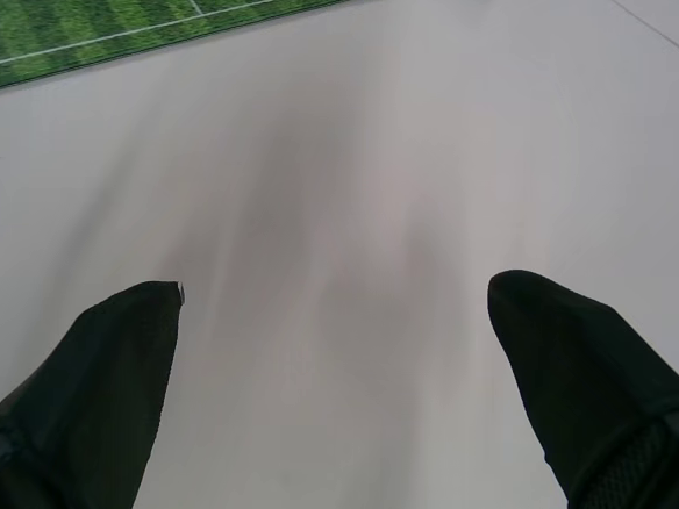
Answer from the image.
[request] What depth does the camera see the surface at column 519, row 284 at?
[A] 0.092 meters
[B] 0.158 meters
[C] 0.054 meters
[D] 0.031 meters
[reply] [A]
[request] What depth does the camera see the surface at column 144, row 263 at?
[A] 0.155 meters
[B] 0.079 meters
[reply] [A]
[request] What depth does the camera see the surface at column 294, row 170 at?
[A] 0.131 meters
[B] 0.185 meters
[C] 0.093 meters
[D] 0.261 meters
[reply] [B]
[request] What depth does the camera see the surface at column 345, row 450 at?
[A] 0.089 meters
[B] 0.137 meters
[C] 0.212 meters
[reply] [B]
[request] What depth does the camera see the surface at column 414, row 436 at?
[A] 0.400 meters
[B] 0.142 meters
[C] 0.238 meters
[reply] [B]
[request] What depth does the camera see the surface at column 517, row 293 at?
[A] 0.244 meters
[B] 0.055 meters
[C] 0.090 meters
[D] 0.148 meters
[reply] [C]
